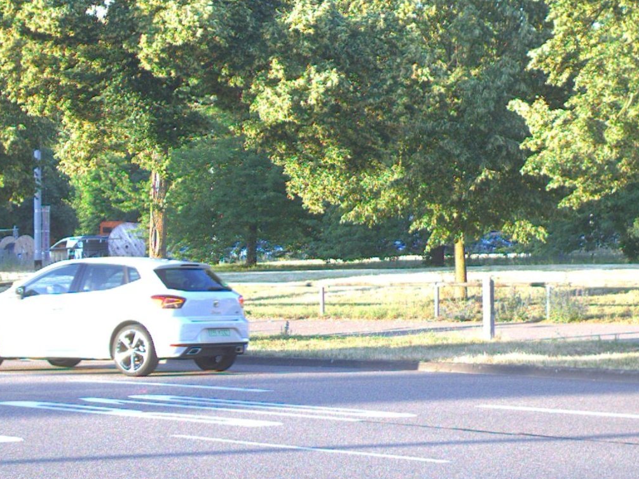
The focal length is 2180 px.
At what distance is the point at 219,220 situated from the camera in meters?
79.4

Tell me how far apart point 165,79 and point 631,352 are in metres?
8.62

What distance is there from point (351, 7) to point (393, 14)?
2.19 feet

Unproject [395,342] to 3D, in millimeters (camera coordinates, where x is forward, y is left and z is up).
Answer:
(32319, -1132, -1514)

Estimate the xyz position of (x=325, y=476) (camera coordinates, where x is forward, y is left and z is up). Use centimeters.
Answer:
(1463, -4, -158)

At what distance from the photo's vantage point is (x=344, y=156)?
112ft

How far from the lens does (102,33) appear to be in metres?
32.0

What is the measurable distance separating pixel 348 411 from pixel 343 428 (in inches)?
77.4

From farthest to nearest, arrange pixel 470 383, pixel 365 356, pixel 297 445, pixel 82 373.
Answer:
pixel 365 356, pixel 82 373, pixel 470 383, pixel 297 445

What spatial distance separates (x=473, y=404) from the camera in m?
21.3

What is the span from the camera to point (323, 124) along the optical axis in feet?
114

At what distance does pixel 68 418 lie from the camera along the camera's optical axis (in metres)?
19.2

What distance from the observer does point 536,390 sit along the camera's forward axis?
925 inches

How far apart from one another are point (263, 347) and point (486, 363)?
295 centimetres

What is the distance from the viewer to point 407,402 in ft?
71.0

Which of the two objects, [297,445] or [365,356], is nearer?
[297,445]

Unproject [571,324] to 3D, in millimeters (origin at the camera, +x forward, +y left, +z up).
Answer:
(35536, -4112, -1390)

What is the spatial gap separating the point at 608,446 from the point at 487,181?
2097 cm

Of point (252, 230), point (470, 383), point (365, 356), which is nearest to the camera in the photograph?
point (470, 383)

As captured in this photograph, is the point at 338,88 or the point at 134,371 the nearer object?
the point at 134,371

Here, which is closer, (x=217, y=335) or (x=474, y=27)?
(x=217, y=335)

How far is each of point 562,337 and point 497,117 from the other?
20.2ft

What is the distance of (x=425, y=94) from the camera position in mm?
33292
